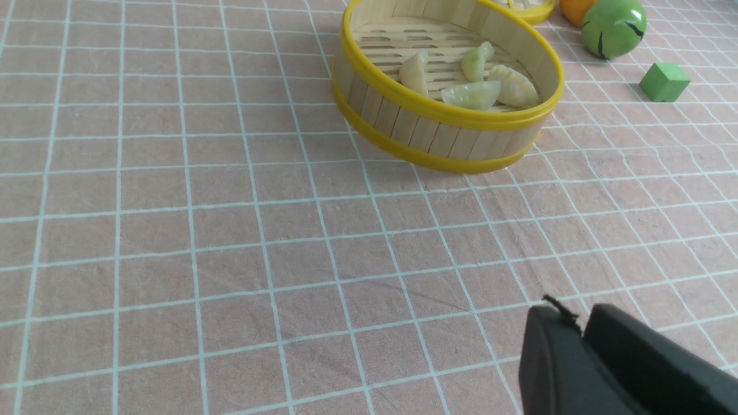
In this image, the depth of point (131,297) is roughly 33 cm.
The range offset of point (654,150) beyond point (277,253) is 23 cm.
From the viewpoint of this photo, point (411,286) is 40 cm away.
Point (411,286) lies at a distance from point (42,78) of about 36 cm.
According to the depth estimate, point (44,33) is 48 cm from the camera.
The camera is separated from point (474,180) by 50 cm.
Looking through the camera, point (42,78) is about 44 cm away.
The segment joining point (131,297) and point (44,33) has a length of 30 cm.
